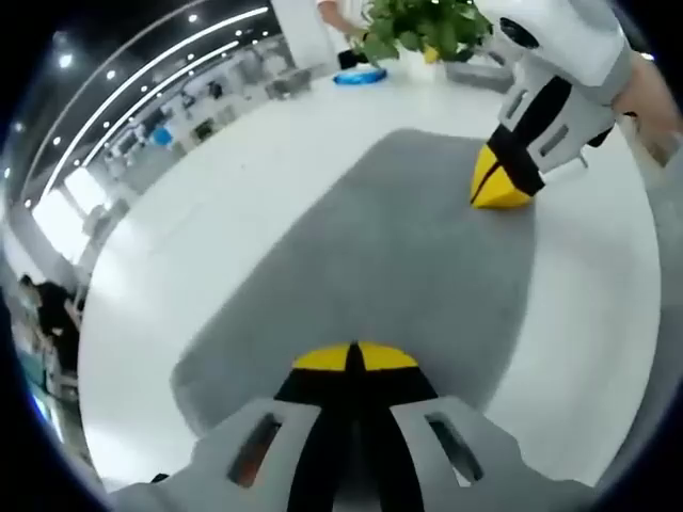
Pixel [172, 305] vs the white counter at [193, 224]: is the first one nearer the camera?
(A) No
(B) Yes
(B) Yes
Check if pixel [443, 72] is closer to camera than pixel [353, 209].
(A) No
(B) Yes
(A) No
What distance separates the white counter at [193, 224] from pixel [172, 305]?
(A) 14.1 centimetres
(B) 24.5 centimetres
(A) 14.1 centimetres
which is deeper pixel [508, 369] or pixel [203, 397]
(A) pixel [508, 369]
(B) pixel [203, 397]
(B) pixel [203, 397]
